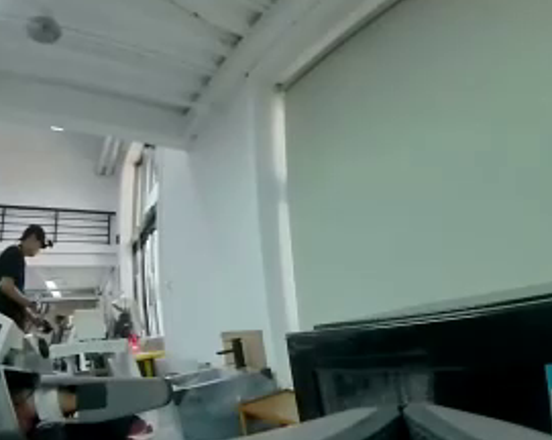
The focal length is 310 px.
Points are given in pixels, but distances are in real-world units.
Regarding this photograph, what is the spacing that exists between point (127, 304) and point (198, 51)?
467.3 cm

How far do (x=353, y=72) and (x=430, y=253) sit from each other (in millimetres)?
1082

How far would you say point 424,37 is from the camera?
48.41 inches

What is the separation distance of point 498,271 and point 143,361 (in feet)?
10.665

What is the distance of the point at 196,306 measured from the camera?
2568mm

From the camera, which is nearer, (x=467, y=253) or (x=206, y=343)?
(x=467, y=253)

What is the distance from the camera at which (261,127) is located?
6.562ft

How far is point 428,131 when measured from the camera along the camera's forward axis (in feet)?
3.800

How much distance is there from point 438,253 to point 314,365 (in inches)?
37.10

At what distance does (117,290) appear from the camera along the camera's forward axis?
6235 millimetres

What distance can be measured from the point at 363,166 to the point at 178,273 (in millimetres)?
2177

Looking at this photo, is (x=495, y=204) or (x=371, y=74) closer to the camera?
(x=495, y=204)

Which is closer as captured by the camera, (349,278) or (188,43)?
(349,278)

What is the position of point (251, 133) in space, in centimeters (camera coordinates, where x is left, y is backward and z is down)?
(16.3, -199.6, -53.0)

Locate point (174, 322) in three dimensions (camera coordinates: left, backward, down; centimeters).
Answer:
(103.9, -310.8, 97.0)

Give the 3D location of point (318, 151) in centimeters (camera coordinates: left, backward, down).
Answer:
(-22.3, -173.2, -38.0)

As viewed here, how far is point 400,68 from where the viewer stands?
4.354ft

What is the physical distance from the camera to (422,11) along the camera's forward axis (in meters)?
1.255

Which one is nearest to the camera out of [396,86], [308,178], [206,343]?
[396,86]

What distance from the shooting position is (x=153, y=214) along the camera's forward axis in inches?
199.94

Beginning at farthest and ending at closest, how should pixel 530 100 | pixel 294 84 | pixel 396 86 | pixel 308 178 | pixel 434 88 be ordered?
pixel 294 84, pixel 308 178, pixel 396 86, pixel 434 88, pixel 530 100

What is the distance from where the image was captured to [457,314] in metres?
0.195

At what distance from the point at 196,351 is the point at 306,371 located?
99.35 inches
